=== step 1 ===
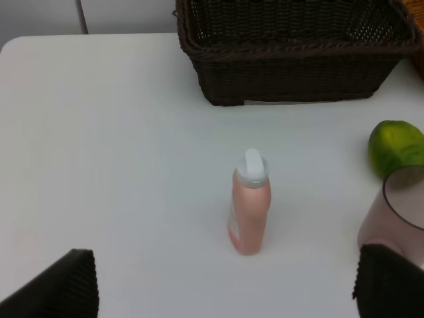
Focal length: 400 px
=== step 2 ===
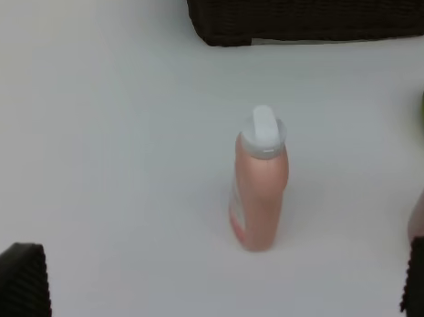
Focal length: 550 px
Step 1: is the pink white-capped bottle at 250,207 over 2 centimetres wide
yes
